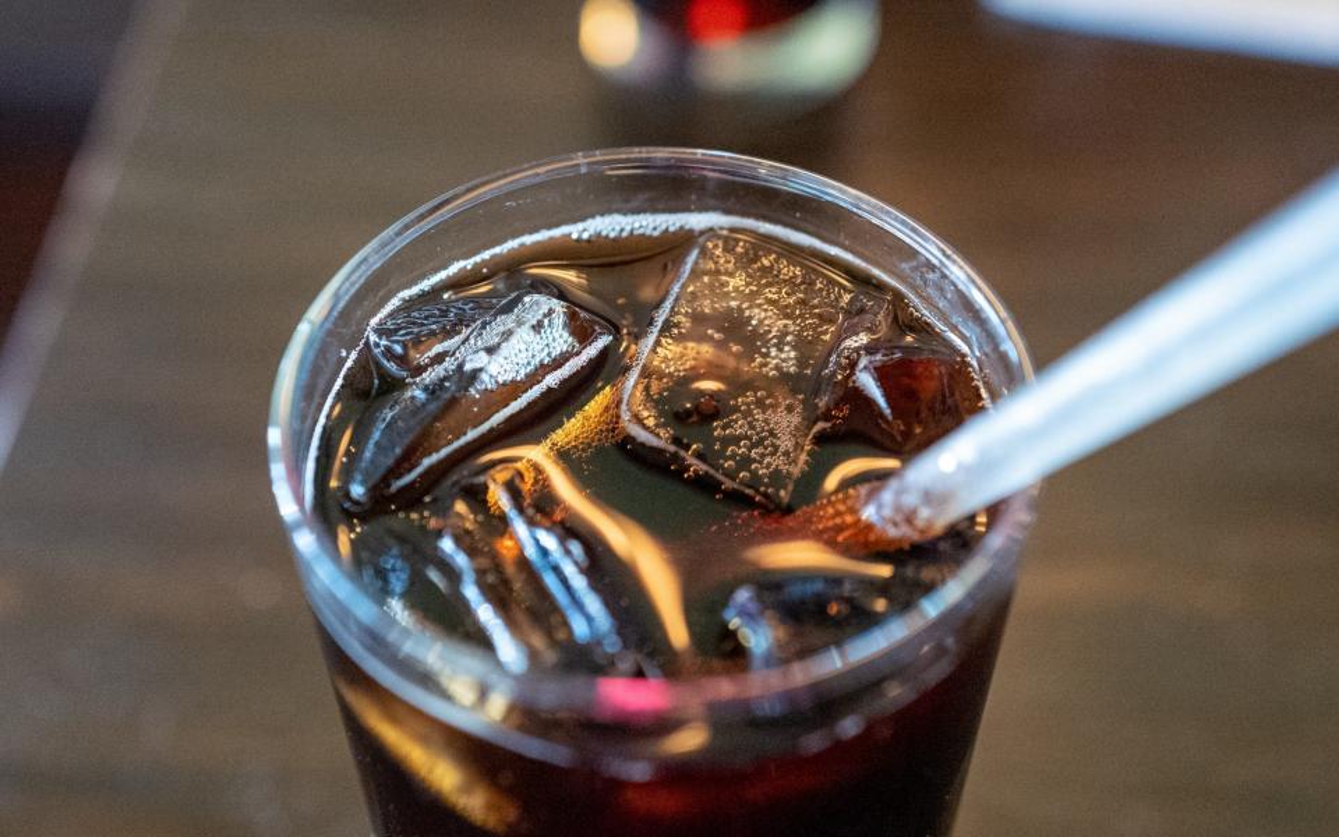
1. How far is the glass rim at x=596, y=688 to the ice cube at x=745, y=362?
[a] 1.2 in
[b] 2.3 in
[c] 4.5 in
[d] 8.7 in
b
2. I'm about to grab the glass rim. How wide is it?
[a] 2.8 in
[b] 1.9 in
a
3. For my lab report, what is the width of the ice cube at x=745, y=362?
[a] 1.0 in
[b] 2.1 in
[c] 0.5 in
a
4. Let me know the depth of the ice cube at x=745, y=362.
[a] 10.1 in
[b] 3.9 in
[c] 16.3 in
[d] 6.3 in
a
